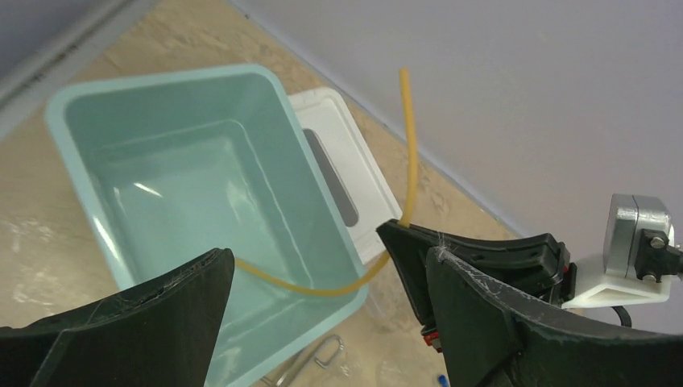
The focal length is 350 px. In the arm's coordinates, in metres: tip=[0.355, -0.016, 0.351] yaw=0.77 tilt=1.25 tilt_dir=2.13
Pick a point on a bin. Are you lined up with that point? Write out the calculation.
Bin: at (80, 105)
Going straight down, the gripper lands at: (192, 299)
Offset right in the picture ≈ -0.132 m
Offset up in the picture ≈ 0.143 m
Picture right, in the arm's axes = (cos(yaw), sin(yaw)) = (cos(0.77), sin(0.77)) = (0.718, 0.696)
Picture up, in the arm's axes = (-sin(yaw), cos(yaw)) = (-0.696, 0.718)
Move = offset right × picture right + offset up × picture up = -0.132 × (0.718, 0.696) + 0.143 × (-0.696, 0.718) = (-0.194, 0.011) m
Target = tip + move = (0.355, -0.016) + (-0.194, 0.011) = (0.161, -0.005) m
Length of the move = √((-0.194)² + 0.011²) = 0.194 m
Lined up (within 0.02 m)? 0.194 ≥ 0.02, so no
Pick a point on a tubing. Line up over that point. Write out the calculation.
Tubing: at (322, 290)
Going straight down, the gripper lands at: (192, 299)
Offset right in the picture ≈ 0.125 m
Offset up in the picture ≈ 0.010 m
Picture right, in the arm's axes = (cos(yaw), sin(yaw)) = (cos(0.77), sin(0.77)) = (0.718, 0.696)
Picture up, in the arm's axes = (-sin(yaw), cos(yaw)) = (-0.696, 0.718)
Move = offset right × picture right + offset up × picture up = 0.125 × (0.718, 0.696) + 0.010 × (-0.696, 0.718) = (0.083, 0.094) m
Target = tip + move = (0.355, -0.016) + (0.083, 0.094) = (0.438, 0.078) m
Length of the move = √(0.083² + 0.094²) = 0.125 m
Lined up to begin with (within 0.02 m)? 0.125 ≥ 0.02, so no
